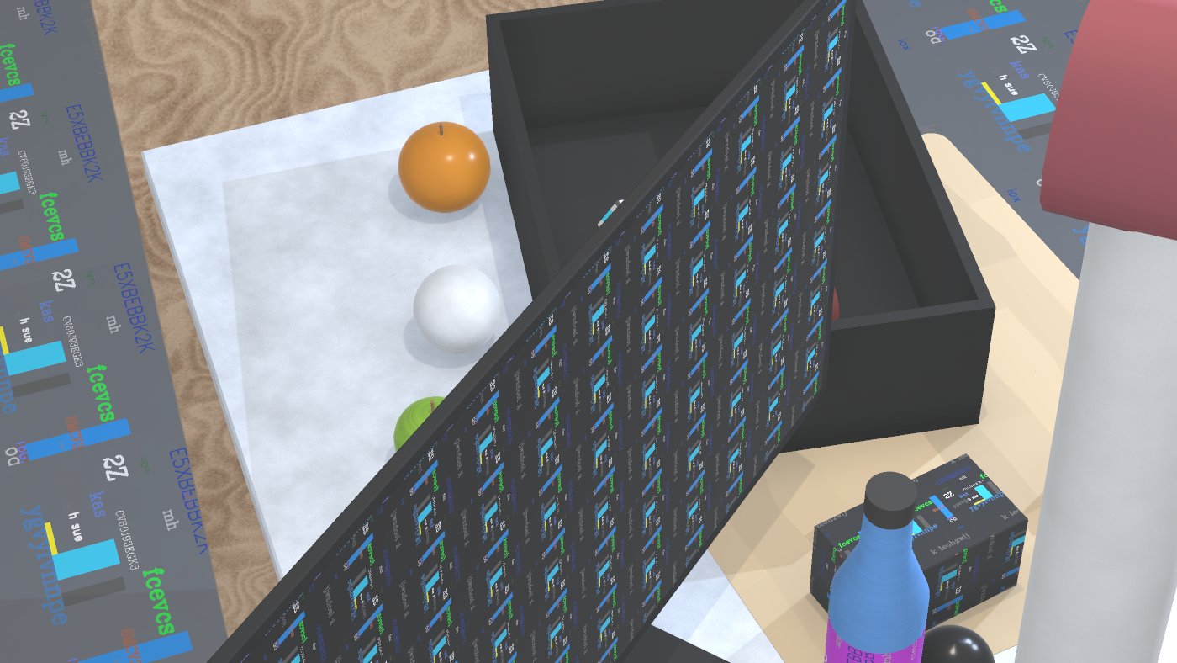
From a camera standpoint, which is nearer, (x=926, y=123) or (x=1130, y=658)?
(x=1130, y=658)

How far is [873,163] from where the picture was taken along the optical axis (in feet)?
6.057

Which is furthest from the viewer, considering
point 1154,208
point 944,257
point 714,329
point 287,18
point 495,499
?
point 287,18

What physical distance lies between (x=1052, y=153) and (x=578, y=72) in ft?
3.598

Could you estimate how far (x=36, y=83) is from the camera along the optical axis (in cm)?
339.4

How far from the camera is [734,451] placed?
4.822 ft

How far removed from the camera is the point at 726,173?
4.195 feet

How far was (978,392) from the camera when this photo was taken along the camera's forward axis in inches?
65.23

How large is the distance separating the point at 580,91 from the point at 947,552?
57.7cm

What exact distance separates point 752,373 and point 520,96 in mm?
527

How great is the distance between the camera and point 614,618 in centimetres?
139.1

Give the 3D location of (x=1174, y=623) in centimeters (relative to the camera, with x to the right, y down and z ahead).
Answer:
(39.6, 19.7, 155.0)

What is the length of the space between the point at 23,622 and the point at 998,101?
1.558 m

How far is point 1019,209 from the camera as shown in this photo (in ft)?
10.362

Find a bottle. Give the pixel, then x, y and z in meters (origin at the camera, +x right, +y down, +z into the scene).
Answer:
(880,583), at (0.174, 0.150, 1.365)

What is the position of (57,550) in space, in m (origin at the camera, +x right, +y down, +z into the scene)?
(-0.639, 0.264, 2.764)

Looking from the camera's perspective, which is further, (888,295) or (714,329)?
(888,295)

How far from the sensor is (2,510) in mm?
2811
